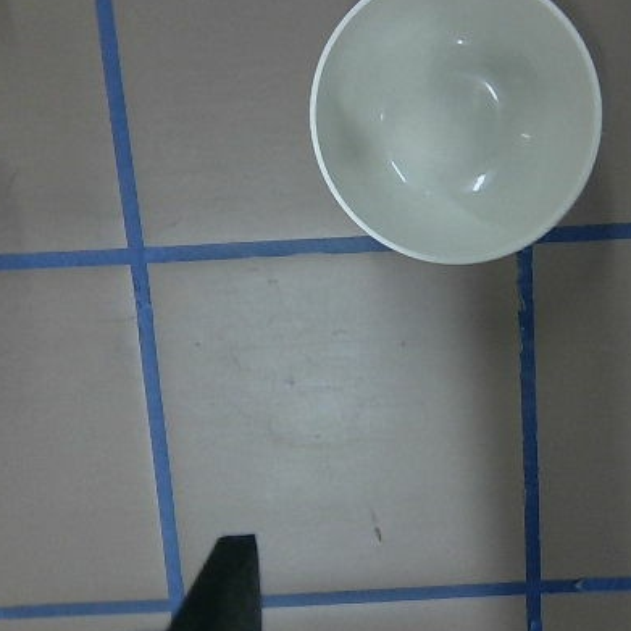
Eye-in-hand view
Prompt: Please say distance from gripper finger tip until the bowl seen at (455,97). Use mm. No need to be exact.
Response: 340 mm.

